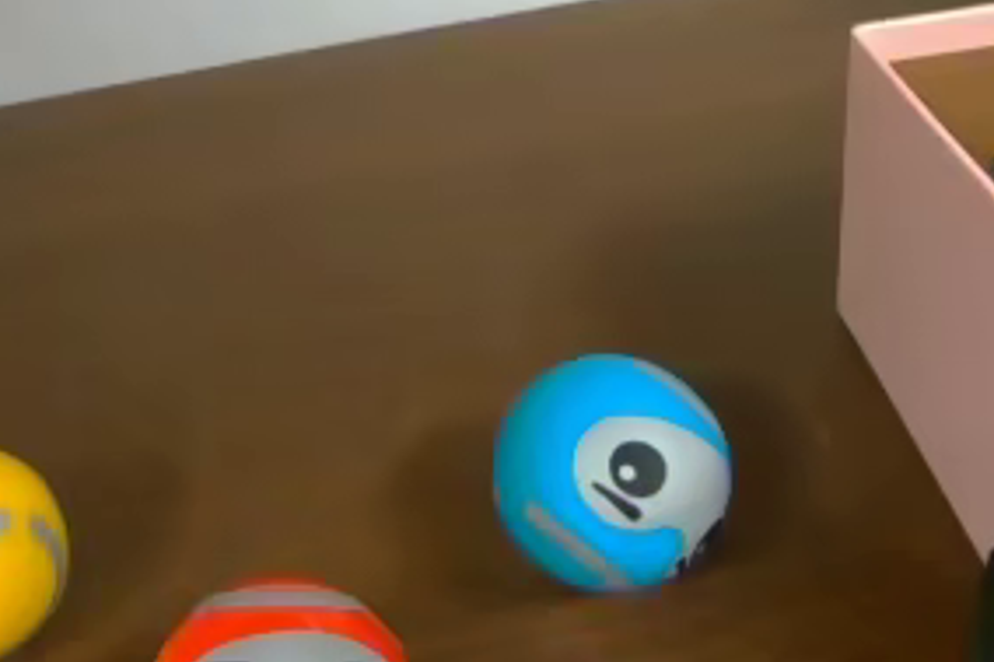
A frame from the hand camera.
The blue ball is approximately 56 mm in width.
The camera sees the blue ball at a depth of 263 mm.
